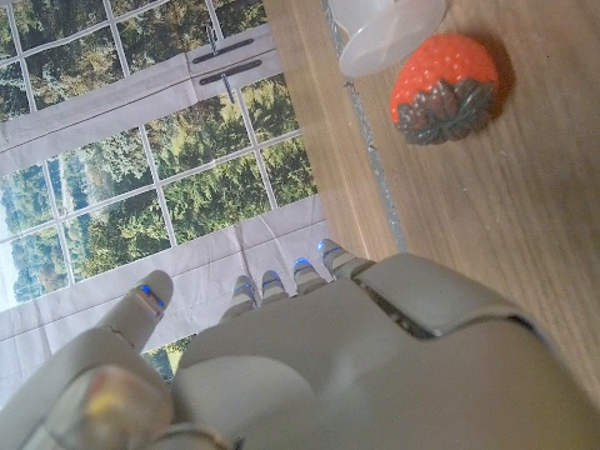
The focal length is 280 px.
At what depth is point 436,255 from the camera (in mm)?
217

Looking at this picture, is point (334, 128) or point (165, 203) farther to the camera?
point (165, 203)

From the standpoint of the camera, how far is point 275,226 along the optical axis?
0.518 meters

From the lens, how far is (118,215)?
1.586ft

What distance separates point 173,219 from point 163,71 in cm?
27.2

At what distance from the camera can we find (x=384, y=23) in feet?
0.453

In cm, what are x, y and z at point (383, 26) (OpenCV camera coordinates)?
(3.8, -8.6, 14.0)

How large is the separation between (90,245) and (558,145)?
1.970 ft

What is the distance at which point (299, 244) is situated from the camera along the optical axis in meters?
0.520

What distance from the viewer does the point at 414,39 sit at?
15.5 cm

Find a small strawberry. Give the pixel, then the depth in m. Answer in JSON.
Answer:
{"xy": [444, 85], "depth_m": 0.122}

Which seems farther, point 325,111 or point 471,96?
point 325,111

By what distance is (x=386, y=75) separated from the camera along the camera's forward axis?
21.5 cm

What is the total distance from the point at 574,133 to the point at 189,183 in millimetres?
502

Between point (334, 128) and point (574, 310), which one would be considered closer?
point (574, 310)

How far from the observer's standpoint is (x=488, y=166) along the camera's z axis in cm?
15.3

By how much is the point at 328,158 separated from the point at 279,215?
156 mm

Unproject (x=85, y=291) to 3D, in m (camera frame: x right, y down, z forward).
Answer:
(-0.390, 0.112, 0.458)
